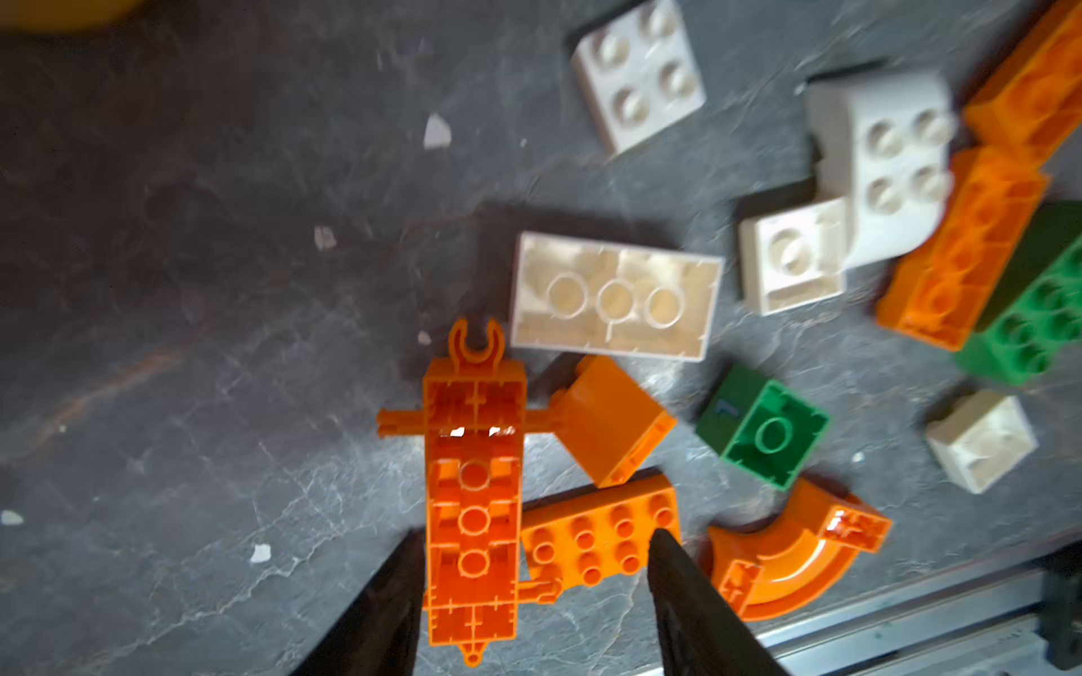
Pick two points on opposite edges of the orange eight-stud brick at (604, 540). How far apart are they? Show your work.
Actual size ≈ 3.3 cm
Opposite edges: (591, 492), (614, 575)
Size in pixels = √((614 - 591)² + (575 - 492)²) = 86 px
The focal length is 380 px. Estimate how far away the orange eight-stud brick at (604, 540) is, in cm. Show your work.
Depth = focal length × actual size / size in pixels = 380 × 3.3 / 86 = 14.6 cm
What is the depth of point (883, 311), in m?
0.149
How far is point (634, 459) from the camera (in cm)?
14.2
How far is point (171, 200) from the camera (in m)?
0.115
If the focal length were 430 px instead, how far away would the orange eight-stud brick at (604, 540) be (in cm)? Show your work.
Depth = focal length × actual size / size in pixels = 430 × 3.3 / 86 = 16.5 cm
